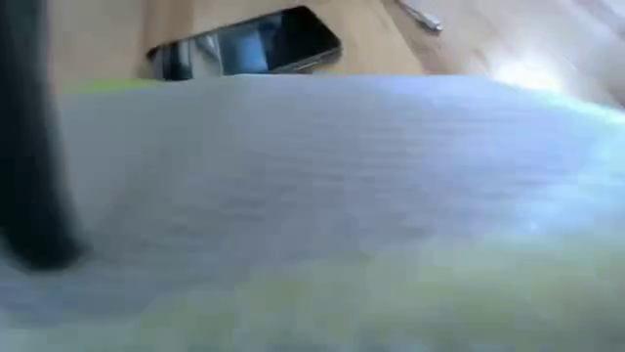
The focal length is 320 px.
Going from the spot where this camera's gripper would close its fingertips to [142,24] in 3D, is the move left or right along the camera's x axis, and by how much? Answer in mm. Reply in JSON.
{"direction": "left", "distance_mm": 175}

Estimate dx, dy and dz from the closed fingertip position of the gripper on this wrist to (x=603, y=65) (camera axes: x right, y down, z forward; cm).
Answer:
(25.4, -12.1, 17.7)

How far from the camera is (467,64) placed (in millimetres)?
283

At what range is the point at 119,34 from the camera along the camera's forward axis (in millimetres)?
293

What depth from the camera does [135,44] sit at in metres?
0.285

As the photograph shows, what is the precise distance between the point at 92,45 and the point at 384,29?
273 millimetres

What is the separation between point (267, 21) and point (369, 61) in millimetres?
110

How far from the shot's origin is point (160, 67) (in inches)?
10.44

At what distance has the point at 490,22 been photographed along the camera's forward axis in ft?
1.043

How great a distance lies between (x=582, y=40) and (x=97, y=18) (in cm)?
47.5

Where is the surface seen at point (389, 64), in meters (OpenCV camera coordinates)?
(0.068, -0.100, 0.280)

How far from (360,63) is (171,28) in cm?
18.2

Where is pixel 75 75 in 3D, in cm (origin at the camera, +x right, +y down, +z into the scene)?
(-19.9, -8.5, 26.3)

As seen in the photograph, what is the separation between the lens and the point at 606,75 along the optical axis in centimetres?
27.8

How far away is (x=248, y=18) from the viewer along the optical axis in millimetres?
311

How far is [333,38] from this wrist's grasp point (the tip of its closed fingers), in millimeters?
236

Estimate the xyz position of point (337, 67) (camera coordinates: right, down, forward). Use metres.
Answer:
(0.022, -0.095, 0.276)

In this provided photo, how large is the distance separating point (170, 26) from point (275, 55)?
11.1cm

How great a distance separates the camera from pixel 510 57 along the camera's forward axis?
11.40 inches

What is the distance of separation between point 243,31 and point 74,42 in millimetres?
154

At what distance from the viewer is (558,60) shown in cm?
28.9
